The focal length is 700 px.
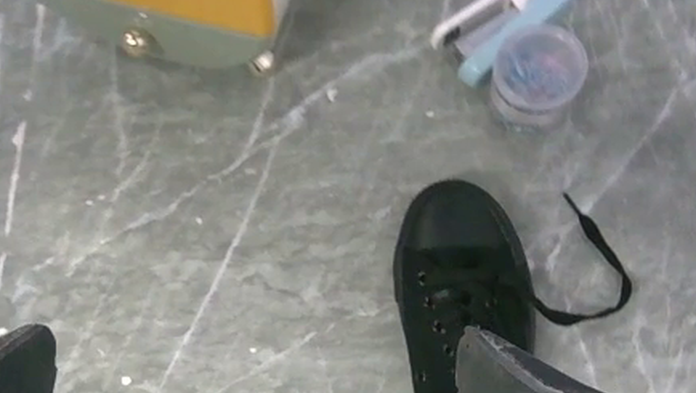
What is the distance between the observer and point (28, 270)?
0.526 metres

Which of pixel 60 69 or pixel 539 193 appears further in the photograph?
pixel 60 69

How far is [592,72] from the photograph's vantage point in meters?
0.540

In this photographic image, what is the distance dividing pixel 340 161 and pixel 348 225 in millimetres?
51

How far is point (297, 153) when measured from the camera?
0.539 m

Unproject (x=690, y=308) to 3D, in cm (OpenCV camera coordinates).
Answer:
(22.6, 7.6, 48.0)

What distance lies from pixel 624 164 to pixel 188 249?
12.68 inches

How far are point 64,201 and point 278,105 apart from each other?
0.616ft

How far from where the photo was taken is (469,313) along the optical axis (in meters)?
0.439

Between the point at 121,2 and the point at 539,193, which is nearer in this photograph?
the point at 121,2

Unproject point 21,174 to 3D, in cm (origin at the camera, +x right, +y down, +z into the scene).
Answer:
(-26.9, -1.9, 55.3)

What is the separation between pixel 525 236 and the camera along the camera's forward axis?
19.85 inches

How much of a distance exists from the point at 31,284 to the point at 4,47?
21.8cm

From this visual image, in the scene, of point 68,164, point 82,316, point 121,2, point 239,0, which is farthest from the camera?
point 68,164

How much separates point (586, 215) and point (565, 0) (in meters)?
0.156

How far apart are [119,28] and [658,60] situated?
39.7 cm

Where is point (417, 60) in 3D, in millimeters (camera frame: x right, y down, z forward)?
(52, -104, 555)

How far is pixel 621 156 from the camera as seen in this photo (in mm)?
518

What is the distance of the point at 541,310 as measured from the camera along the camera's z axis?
1.575 ft

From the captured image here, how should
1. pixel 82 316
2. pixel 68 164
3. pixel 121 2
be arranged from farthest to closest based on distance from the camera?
pixel 68 164 → pixel 82 316 → pixel 121 2

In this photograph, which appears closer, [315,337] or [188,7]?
[188,7]

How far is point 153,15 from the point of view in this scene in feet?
1.572

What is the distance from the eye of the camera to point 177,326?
50.2 centimetres
